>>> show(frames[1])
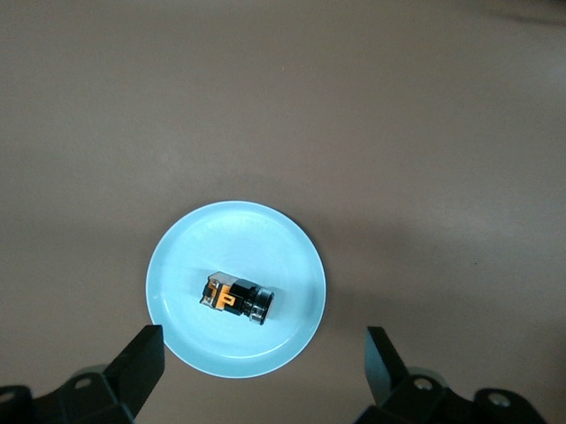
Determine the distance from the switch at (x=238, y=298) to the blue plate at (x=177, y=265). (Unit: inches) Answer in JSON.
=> {"estimate_in": 3.3}
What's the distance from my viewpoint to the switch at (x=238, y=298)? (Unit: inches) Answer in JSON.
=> {"estimate_in": 13.1}
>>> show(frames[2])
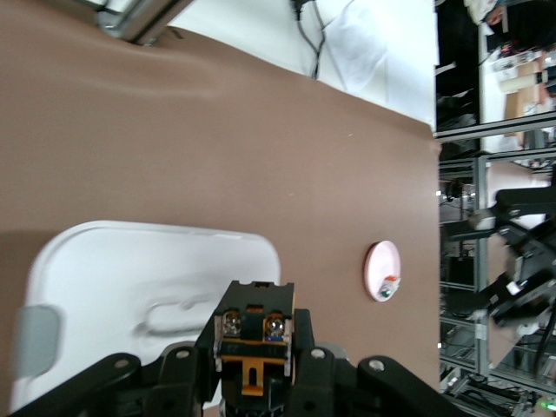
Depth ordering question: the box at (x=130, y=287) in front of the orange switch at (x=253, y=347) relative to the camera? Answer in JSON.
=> {"estimate": false}
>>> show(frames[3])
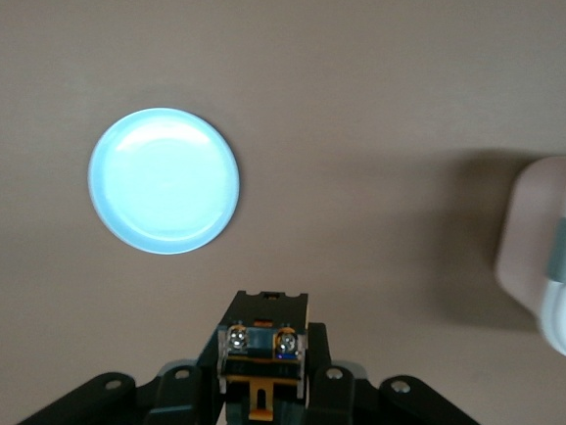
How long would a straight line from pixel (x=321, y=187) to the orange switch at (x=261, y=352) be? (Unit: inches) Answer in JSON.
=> {"estimate_in": 15.6}
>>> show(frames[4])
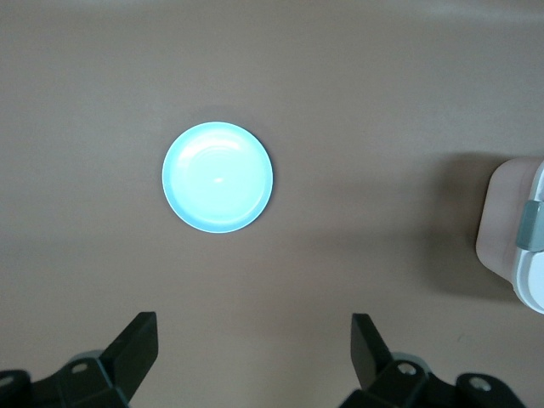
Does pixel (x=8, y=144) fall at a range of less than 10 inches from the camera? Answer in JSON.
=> {"estimate": false}
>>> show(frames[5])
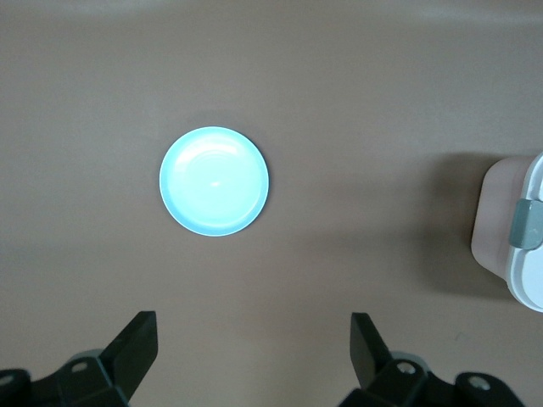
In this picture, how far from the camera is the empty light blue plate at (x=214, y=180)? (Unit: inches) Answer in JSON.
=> {"estimate_in": 22.5}
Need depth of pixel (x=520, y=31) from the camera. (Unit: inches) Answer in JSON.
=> {"estimate_in": 21.2}
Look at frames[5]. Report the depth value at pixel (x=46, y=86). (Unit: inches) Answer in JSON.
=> {"estimate_in": 22.0}
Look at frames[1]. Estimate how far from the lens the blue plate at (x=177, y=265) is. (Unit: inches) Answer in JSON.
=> {"estimate_in": 14.5}
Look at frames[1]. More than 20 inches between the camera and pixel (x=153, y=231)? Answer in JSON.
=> {"estimate": false}
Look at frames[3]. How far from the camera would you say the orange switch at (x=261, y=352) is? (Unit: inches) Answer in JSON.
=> {"estimate_in": 4.8}
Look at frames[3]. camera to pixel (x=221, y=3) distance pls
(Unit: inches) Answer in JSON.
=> {"estimate_in": 18.3}
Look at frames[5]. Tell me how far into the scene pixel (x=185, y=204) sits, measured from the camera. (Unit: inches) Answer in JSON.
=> {"estimate_in": 22.7}
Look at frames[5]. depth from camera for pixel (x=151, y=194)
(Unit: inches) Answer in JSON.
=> {"estimate_in": 22.9}
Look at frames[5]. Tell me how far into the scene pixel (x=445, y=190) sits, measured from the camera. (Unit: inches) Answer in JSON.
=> {"estimate_in": 22.6}
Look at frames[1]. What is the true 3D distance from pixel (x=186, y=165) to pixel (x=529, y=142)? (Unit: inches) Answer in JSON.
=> {"estimate_in": 14.6}
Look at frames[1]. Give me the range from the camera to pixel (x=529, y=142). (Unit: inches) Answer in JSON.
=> {"estimate_in": 14.4}
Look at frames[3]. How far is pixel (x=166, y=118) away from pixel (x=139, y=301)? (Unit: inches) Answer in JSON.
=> {"estimate_in": 10.1}
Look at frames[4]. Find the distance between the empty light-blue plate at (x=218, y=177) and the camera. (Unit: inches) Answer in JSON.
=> {"estimate_in": 22.3}
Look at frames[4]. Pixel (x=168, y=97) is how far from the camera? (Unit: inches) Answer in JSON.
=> {"estimate_in": 21.8}
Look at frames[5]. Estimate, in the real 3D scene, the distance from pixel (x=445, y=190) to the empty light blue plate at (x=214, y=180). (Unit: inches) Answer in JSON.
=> {"estimate_in": 16.0}
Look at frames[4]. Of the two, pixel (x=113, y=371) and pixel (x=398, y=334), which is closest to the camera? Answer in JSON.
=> {"estimate": "pixel (x=113, y=371)"}
